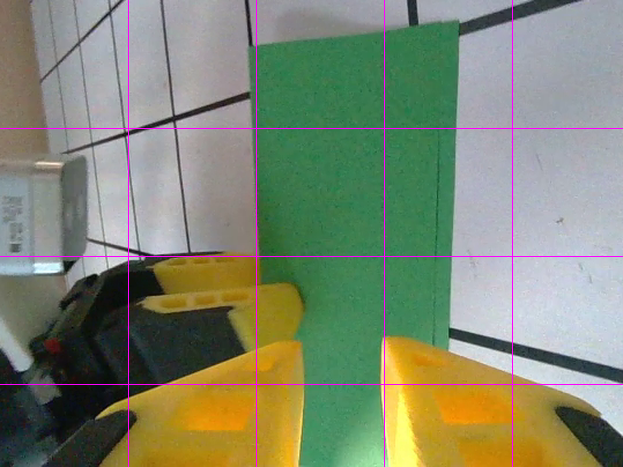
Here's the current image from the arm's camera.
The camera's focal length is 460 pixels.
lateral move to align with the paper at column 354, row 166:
Right: 0.3 in.
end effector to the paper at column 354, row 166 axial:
3.7 in.
